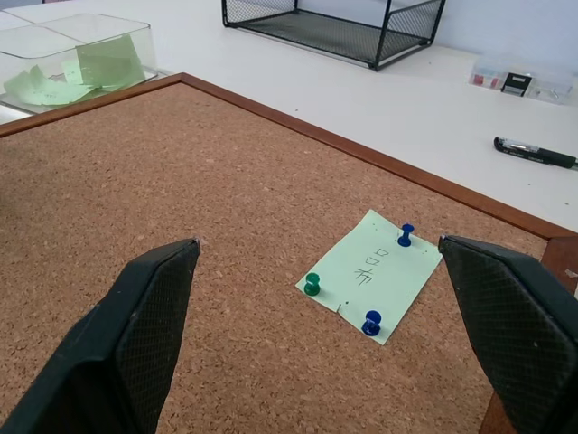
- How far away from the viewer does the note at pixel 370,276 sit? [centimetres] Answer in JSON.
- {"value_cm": 18.6}
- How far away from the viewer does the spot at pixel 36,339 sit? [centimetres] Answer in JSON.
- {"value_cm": 15.0}
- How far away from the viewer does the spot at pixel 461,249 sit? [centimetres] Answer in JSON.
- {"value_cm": 9.0}
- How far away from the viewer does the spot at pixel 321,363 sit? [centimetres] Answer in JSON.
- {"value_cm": 15.0}
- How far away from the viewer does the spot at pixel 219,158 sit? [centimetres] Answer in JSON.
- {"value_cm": 26.6}
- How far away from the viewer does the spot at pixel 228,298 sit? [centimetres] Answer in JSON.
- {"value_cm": 17.1}
